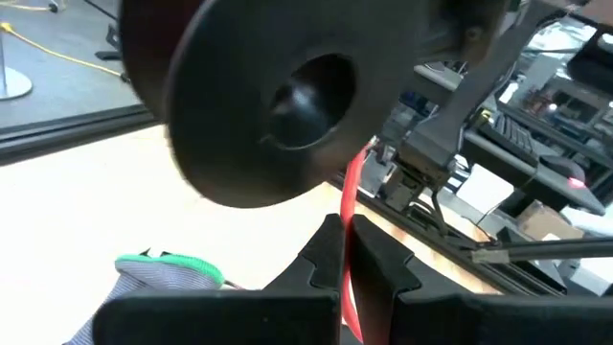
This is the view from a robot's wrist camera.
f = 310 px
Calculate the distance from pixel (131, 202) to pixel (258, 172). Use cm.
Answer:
roughly 31.2cm
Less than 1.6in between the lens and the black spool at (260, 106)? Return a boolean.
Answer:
false
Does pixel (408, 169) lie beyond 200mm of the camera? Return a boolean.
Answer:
true
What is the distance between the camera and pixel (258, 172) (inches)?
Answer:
roughly 2.7in
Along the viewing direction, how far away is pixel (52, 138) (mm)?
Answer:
roughly 330mm
